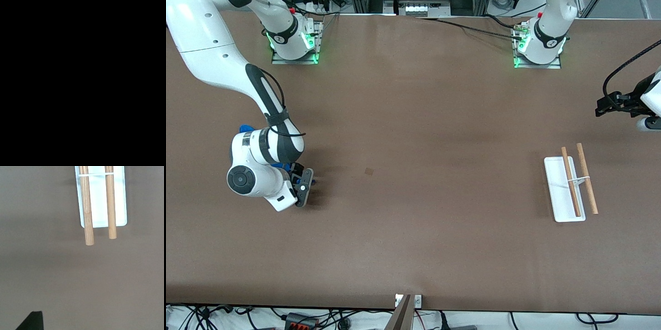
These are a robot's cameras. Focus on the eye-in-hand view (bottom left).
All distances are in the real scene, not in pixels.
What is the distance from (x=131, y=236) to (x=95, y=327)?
269 mm

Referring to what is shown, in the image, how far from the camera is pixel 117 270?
0.53 m

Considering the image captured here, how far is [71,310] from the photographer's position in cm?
58.4

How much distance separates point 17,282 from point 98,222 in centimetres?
25.4

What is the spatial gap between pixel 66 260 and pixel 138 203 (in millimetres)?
219

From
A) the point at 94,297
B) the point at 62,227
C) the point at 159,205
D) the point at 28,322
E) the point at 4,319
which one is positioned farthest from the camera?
the point at 4,319

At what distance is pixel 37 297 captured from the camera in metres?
0.58

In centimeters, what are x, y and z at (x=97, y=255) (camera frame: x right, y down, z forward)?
(3.9, 1.8, 52.6)

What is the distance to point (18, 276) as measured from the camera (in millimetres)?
570

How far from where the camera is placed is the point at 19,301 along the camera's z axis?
593mm

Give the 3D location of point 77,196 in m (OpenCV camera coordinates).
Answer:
(-0.009, -0.116, 0.486)

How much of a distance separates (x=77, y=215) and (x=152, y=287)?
0.859 feet

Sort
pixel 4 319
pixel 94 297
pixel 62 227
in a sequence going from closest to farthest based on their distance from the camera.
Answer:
1. pixel 62 227
2. pixel 94 297
3. pixel 4 319

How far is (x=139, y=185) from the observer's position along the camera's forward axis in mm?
459

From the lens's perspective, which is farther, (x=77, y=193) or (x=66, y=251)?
(x=66, y=251)

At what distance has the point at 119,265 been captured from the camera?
0.53 metres

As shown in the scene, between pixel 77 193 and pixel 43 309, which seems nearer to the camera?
pixel 77 193

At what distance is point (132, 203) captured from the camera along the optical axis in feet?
1.55

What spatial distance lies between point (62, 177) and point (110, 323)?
390mm

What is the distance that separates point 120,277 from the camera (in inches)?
21.11

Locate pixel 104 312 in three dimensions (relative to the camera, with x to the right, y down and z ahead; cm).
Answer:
(5.9, 17.0, 57.4)

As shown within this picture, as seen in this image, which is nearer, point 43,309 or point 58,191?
point 58,191

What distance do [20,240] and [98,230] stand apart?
0.18 meters
